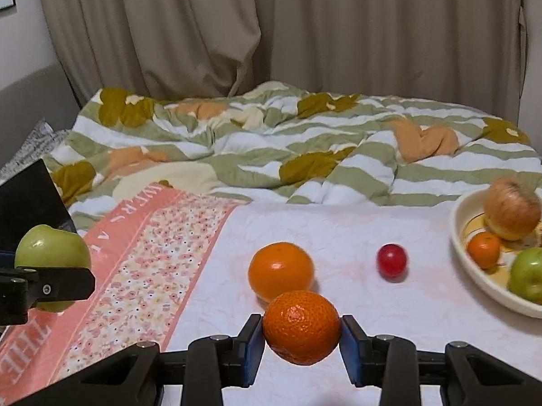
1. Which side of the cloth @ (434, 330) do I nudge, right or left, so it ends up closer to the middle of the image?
right
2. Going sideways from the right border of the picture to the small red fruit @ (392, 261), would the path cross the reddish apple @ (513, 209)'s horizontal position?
yes
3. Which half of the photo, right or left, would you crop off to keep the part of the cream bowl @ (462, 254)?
left
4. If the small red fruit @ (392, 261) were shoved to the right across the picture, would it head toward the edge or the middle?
the edge
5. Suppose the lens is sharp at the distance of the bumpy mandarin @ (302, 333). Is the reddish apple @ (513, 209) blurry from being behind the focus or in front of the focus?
behind the focus
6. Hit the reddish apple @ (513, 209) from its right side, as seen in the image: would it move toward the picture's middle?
yes
